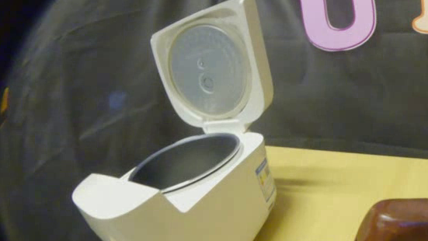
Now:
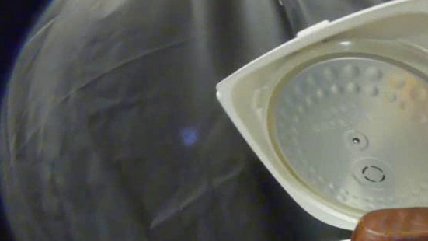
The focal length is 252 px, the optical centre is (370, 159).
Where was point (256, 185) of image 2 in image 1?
[159, 124]
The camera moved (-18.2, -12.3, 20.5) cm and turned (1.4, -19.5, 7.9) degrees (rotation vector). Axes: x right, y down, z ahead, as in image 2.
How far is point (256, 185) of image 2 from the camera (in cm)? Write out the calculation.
In image 1: (159, 124)
Lens distortion: too large to triangulate
Depth ≈ 68.1 cm
